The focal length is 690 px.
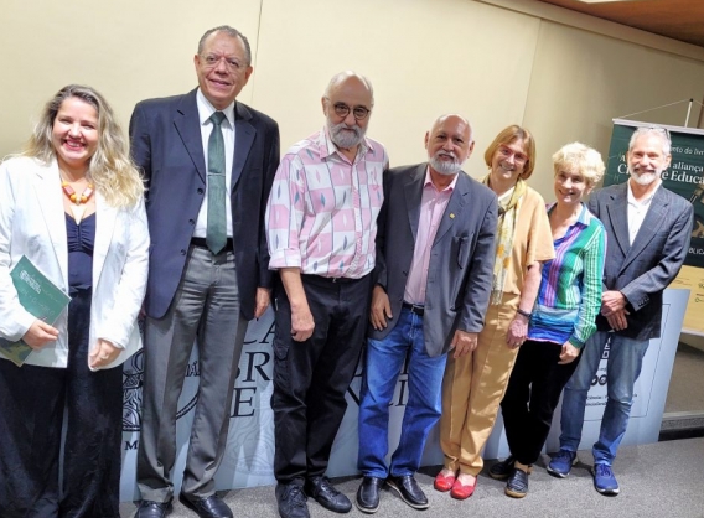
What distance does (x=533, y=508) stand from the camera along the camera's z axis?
3.09 meters

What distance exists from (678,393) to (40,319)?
4452mm

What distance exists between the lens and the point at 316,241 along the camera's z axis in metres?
2.54

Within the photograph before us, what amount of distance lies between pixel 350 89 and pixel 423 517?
177cm

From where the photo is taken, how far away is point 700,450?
403cm

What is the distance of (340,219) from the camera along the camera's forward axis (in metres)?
2.56

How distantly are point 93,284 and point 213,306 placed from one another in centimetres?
45

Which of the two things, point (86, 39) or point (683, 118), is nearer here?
point (86, 39)

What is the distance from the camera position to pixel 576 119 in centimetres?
608

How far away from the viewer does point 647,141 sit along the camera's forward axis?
10.5 feet

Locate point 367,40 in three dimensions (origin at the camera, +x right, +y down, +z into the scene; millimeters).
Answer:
(112, -1587, 4991)

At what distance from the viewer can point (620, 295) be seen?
3155 millimetres

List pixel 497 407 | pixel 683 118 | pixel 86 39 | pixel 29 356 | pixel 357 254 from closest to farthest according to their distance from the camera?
1. pixel 29 356
2. pixel 357 254
3. pixel 497 407
4. pixel 86 39
5. pixel 683 118

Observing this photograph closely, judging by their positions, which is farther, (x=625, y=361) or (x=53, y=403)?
(x=625, y=361)

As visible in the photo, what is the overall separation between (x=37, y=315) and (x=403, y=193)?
140 centimetres

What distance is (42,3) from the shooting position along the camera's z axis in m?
3.98

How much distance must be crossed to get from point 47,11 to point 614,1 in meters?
3.91

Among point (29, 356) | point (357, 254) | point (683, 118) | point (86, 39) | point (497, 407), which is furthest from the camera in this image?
point (683, 118)

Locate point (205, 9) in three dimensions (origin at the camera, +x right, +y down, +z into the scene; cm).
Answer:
(-94, -160, 440)

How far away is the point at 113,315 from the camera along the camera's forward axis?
223cm

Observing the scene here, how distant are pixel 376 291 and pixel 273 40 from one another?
8.44 feet

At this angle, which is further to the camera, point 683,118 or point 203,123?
point 683,118

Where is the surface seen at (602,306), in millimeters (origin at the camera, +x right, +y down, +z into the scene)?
(1157, 220, 3173)
